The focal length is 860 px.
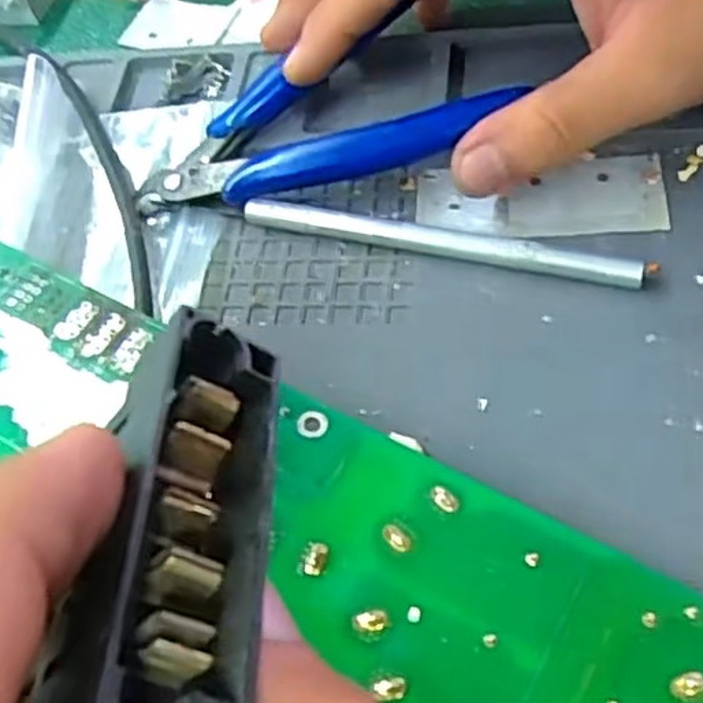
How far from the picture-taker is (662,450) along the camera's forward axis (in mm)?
197

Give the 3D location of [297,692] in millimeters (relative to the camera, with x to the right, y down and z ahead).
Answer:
(-6, 35, 88)

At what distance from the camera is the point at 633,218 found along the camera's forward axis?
23.4cm

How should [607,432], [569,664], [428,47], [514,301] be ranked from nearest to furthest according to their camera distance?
[569,664] → [607,432] → [514,301] → [428,47]

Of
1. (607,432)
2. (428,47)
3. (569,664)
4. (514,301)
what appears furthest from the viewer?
(428,47)

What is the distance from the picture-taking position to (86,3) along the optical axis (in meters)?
0.340

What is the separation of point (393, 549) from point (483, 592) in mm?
18

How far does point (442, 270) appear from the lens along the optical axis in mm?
236

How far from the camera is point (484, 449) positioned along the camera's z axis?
205 mm

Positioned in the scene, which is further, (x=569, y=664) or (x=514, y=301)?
(x=514, y=301)

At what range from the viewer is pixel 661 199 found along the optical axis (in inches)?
9.20

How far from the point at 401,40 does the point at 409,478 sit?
0.572ft

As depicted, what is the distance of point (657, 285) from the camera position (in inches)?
8.70

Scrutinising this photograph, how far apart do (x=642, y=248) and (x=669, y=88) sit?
4.1 cm

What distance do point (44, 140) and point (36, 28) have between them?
7.3 cm

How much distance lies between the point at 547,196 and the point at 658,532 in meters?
0.101

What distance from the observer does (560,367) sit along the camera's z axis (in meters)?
0.214

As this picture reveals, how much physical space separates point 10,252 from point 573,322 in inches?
5.46

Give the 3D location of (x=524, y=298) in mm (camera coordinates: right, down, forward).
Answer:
(46, -14, 225)

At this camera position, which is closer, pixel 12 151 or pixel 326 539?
pixel 326 539

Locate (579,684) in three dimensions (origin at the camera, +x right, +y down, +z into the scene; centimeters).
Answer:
(3.8, 5.6, 14.1)

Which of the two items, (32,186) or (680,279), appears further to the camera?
(32,186)

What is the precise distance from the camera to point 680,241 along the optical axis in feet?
0.746
